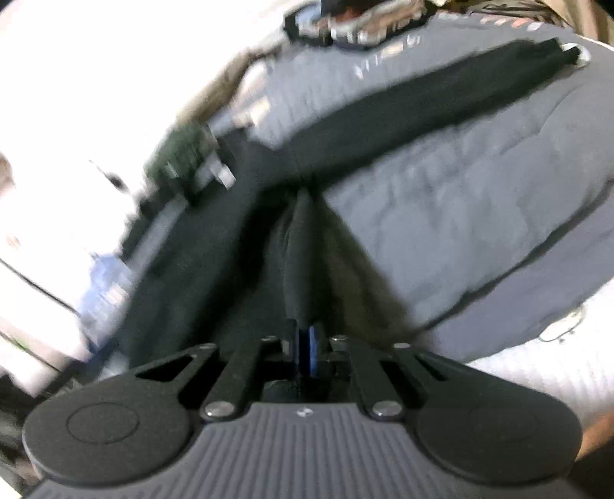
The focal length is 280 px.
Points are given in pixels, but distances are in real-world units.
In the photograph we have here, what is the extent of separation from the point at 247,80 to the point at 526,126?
1.456 meters

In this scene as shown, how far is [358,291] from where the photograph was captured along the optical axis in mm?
215

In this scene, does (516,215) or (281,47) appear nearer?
(516,215)

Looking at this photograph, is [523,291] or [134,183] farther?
[134,183]

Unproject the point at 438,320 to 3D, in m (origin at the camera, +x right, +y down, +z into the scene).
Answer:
(0.096, 0.045, 0.184)

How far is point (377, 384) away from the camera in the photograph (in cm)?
6.5

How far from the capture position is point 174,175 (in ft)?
2.781

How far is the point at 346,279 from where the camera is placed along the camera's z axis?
0.226m

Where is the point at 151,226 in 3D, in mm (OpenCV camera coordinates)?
(-524, -108, 878)

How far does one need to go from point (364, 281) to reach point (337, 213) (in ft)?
0.358

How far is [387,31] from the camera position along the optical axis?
0.531 metres

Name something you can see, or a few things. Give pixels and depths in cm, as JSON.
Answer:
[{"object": "bed", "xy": [461, 192], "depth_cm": 22.0}]

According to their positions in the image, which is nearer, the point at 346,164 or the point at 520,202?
the point at 520,202

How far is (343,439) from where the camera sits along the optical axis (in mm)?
49

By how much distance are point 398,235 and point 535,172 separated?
0.142 meters

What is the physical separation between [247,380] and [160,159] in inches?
39.25

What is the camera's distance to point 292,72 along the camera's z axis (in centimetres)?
91.4

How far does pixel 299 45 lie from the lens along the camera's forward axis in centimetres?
124.0
